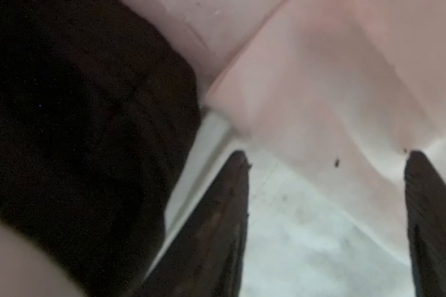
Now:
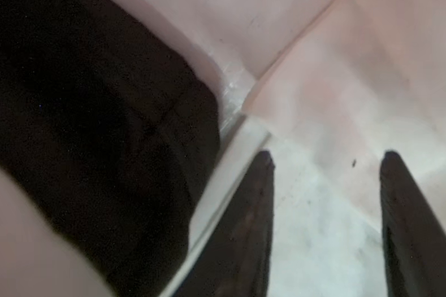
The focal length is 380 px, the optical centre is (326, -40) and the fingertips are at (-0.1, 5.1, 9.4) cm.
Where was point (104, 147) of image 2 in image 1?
[66, 126]
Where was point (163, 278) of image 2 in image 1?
[134, 272]
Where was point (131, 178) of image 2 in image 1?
[95, 161]
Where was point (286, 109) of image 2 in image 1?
[255, 99]
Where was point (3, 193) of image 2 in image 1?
out of view
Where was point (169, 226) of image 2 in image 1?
[142, 212]
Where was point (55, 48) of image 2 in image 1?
[4, 16]
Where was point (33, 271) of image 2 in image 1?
out of view
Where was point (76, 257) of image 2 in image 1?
[31, 251]
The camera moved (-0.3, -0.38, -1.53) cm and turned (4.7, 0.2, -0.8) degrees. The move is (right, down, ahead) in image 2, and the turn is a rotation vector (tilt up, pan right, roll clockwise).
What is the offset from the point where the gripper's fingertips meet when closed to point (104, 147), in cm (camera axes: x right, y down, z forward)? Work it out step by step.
Match in image 1: (66, 126)
Lens distortion: small
Corrected for the turn = (66, 126) rotated by (-4.7, -0.2, 0.8) degrees = (51, 161)
Shift in x = 51 - 104 = -53 px
Pixels from centre = 51 - 326 = -275 px
Depth = (focal length * move right - pixels from centre * move ahead) / shift = (380 * (-0.3) - (-275) * (-1.53)) / (-53) = (-114 - 420.75) / (-53) = -534.75 / (-53) = 10.1 cm
Right of the camera ≈ -5.9 cm
Down from the camera ≈ 4.7 cm
From the fingertips = (right, down, depth) - fingertips = (-5.9, 4.7, 10.1) - (-0.1, 5.1, 9.4) = (-5.8, -0.4, 0.7) cm
Between the fingers? no
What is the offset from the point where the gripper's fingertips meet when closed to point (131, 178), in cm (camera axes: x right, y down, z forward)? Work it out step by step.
Match in image 1: (95, 161)
Lens distortion: small
Corrected for the turn = (95, 161) rotated by (-4.7, -0.2, 0.8) degrees = (79, 200)
Shift in x = 79 - 131 = -52 px
Pixels from centre = 79 - 326 = -247 px
Depth = (focal length * move right - pixels from centre * move ahead) / shift = (380 * (-0.3) - (-247) * (-1.53)) / (-52) = (-114 - 377.91) / (-52) = -491.91 / (-52) = 9.5 cm
Right of the camera ≈ -4.8 cm
Down from the camera ≈ 5.1 cm
From the fingertips = (right, down, depth) - fingertips = (-4.8, 5.1, 9.5) - (-0.1, 5.1, 9.4) = (-4.7, 0.0, 0.1) cm
Between the fingers? maybe
